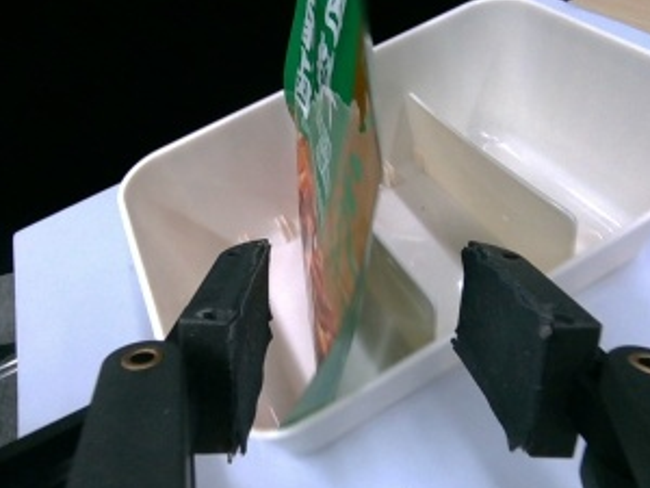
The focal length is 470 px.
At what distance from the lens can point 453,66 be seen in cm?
27.9

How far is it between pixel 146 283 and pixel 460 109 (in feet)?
0.724

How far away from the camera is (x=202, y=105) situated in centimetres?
100.5

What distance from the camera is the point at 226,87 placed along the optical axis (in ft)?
3.263

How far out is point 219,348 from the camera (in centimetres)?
7.1

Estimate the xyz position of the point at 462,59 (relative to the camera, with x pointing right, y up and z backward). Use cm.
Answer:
(8.2, 10.9, -27.8)

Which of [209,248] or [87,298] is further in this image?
[87,298]

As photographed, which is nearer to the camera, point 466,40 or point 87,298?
point 466,40

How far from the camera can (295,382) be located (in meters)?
0.240

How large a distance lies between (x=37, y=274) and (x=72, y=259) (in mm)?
27

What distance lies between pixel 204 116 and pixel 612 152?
915 millimetres

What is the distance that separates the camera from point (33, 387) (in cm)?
27.3

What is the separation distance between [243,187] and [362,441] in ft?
0.481

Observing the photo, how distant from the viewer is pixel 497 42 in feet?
0.896

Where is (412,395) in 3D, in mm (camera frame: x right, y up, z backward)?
(42, -72, -224)

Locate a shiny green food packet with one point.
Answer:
(332, 187)

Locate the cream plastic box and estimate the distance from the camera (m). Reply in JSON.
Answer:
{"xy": [622, 122], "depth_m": 0.226}

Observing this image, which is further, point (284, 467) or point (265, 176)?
point (265, 176)

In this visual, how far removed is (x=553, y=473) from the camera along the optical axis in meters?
0.191
